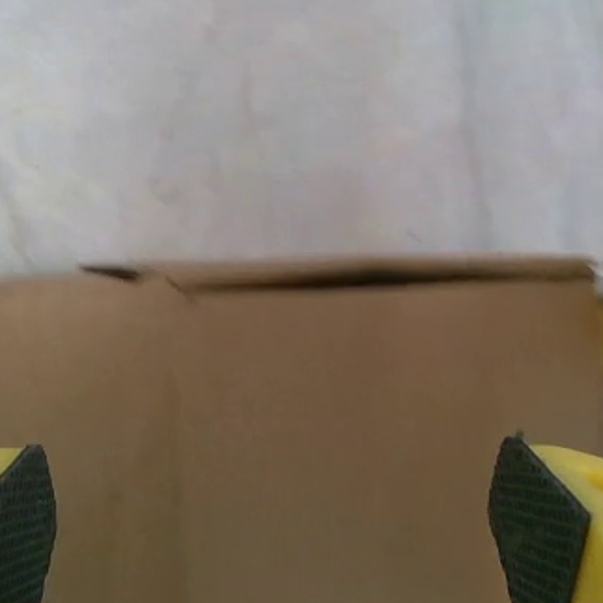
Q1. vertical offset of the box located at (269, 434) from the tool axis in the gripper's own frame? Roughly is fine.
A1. 4cm down

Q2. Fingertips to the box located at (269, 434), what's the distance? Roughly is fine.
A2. 7cm

